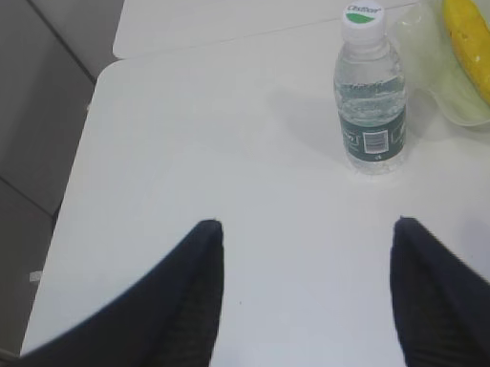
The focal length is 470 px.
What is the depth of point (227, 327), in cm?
38.4
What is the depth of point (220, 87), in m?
0.559
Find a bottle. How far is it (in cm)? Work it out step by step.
Location: (371, 91)
Edges: (333, 88), (404, 81)
Apparent size = √((404 − 333)² + (88 − 81)²) = 71 px
Physical size ≈ 5.6 cm
Distance = focal length × physical size / apparent size = 470 × 5.6 / 71 = 37.1 cm
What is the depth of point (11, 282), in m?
1.015
